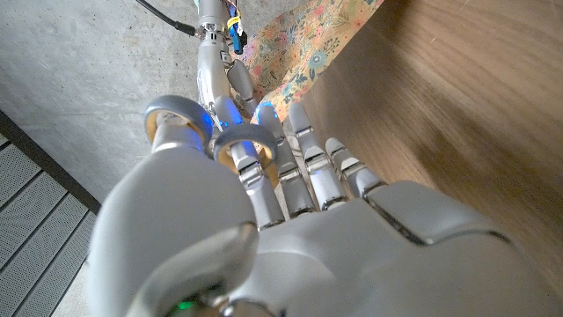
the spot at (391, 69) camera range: 9.9 inches.
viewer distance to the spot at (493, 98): 5.3 inches.
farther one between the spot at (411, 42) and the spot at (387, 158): The spot at (387, 158).
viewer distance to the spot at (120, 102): 38.8 inches.
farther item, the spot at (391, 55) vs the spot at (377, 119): The spot at (377, 119).
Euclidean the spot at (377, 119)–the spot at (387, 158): 2.3 inches.
